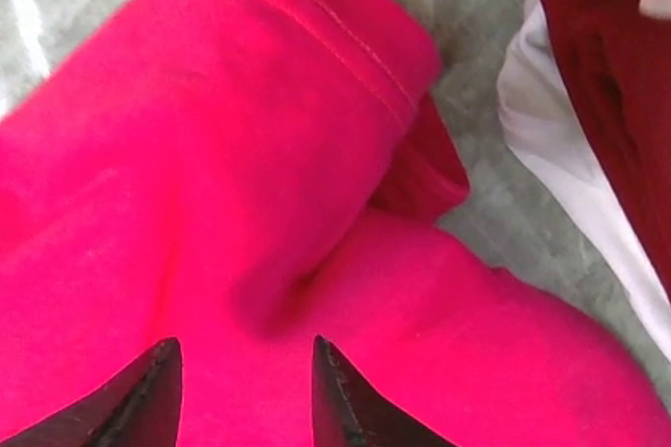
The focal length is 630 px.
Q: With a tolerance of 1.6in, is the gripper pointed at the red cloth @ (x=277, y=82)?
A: Yes.
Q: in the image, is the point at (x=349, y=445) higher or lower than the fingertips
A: Lower.
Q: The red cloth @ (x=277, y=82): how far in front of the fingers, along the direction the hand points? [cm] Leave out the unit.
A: 8.6
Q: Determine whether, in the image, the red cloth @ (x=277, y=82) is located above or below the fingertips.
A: Above.
